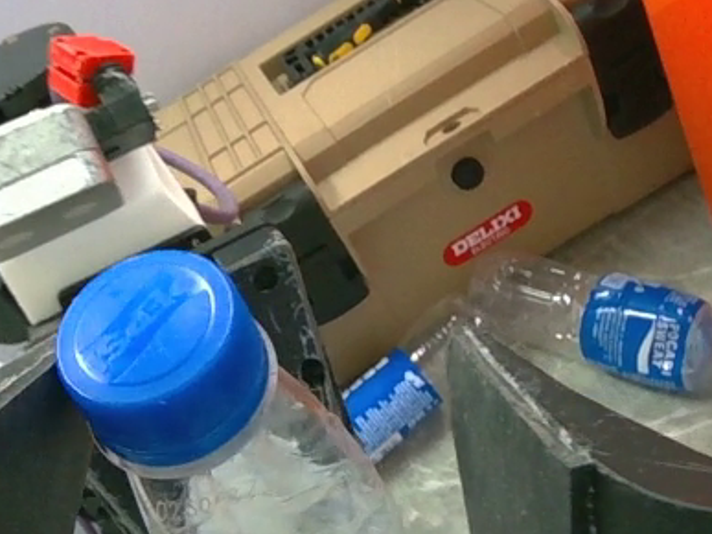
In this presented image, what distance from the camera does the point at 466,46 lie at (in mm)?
544

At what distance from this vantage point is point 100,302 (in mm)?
119

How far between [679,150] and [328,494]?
0.578 metres

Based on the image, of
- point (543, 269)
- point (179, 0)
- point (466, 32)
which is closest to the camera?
point (466, 32)

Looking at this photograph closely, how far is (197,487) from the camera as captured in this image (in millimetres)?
127

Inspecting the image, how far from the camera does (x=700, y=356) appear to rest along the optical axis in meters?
0.507

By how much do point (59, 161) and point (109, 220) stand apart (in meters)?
0.034

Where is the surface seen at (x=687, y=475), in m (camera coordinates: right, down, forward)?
(0.032, 0.020, 0.079)

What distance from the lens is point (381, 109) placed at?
0.543 m

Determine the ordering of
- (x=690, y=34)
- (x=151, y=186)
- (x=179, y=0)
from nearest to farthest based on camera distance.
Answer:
(x=151, y=186) → (x=690, y=34) → (x=179, y=0)

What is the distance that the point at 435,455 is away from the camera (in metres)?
0.587

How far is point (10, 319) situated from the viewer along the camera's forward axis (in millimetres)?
330

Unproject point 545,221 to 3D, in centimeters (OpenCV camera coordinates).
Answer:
(14.9, -3.6, 64.3)

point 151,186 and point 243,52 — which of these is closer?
point 151,186

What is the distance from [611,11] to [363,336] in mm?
292

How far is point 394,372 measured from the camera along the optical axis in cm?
57.8

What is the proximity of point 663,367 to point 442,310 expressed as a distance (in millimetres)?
170

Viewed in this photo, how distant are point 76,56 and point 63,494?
5.09 inches

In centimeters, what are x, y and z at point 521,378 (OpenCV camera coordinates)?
(2.3, 1.5, 11.3)

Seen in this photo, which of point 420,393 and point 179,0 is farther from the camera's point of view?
point 179,0

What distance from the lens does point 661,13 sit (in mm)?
442

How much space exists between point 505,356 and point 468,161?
0.459 metres

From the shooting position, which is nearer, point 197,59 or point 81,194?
point 81,194
